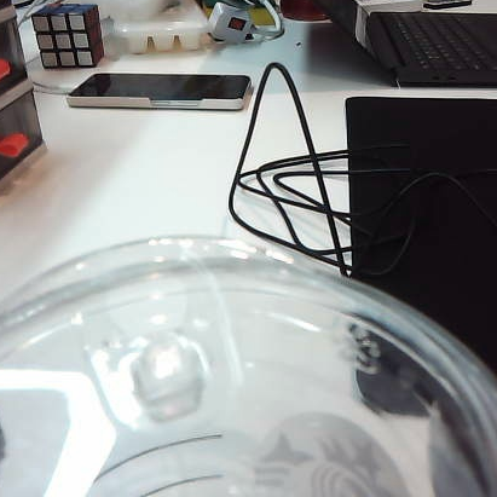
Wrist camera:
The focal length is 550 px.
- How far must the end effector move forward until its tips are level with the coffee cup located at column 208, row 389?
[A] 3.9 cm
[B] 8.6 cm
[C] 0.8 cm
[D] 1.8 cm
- B
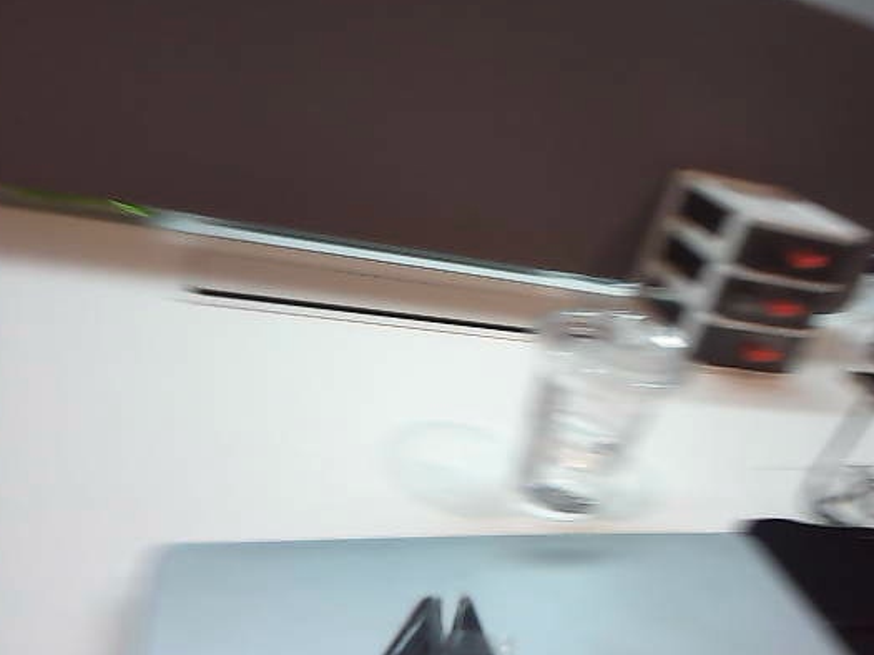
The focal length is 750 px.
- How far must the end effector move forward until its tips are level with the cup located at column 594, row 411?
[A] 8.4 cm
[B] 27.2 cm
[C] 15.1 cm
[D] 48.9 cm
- B
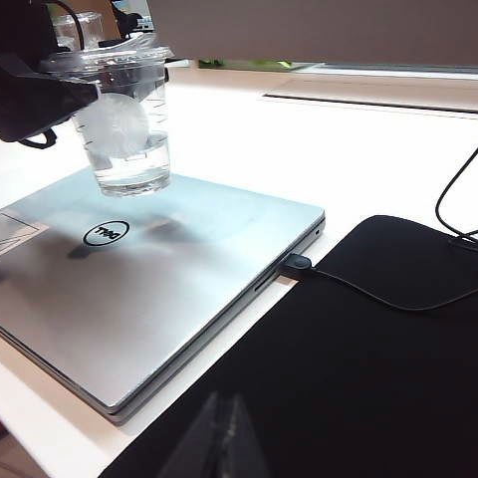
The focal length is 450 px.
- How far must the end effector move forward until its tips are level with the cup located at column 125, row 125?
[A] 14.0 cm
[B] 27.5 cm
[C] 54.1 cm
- B
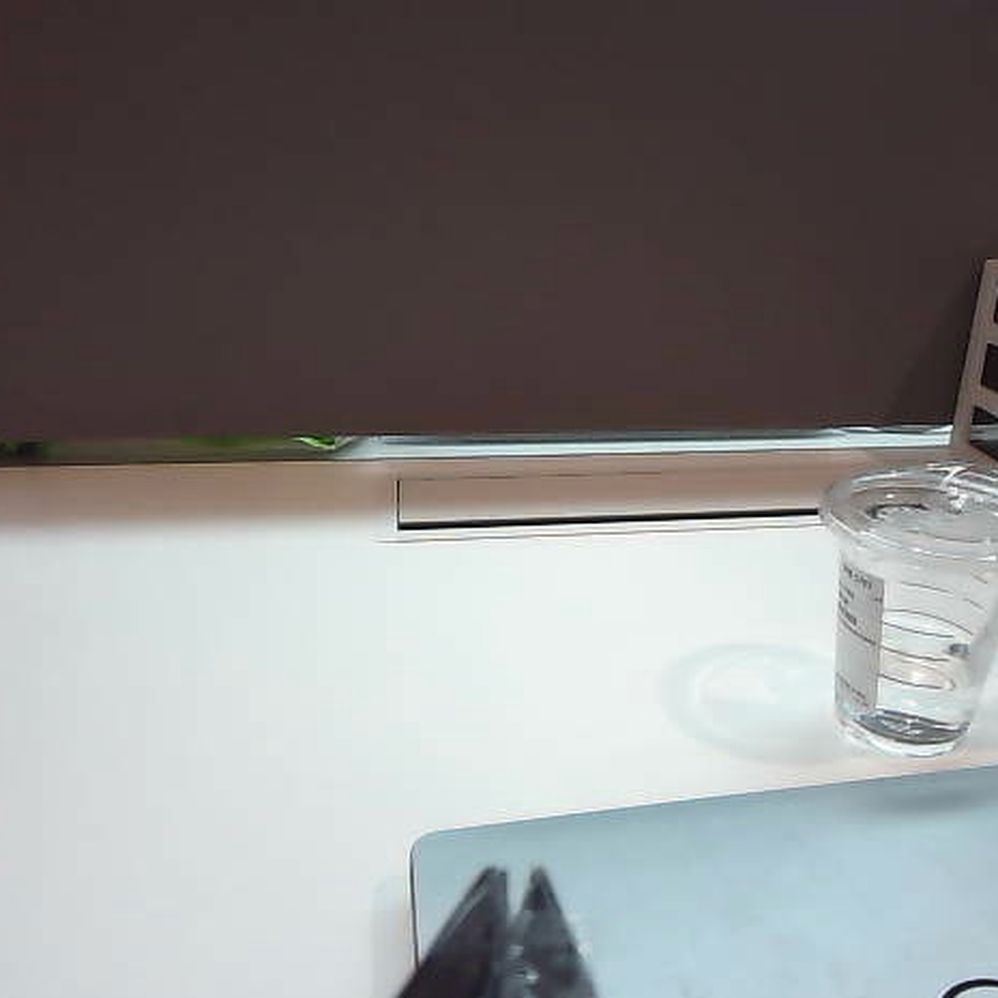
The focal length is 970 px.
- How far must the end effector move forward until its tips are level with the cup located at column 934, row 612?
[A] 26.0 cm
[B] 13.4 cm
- A
